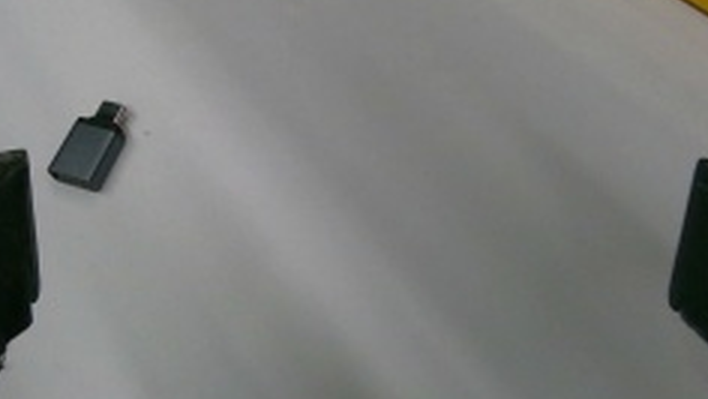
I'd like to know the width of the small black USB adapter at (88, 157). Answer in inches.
0.6 inches

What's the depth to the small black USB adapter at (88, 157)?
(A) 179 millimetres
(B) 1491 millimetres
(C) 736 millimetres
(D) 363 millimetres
A

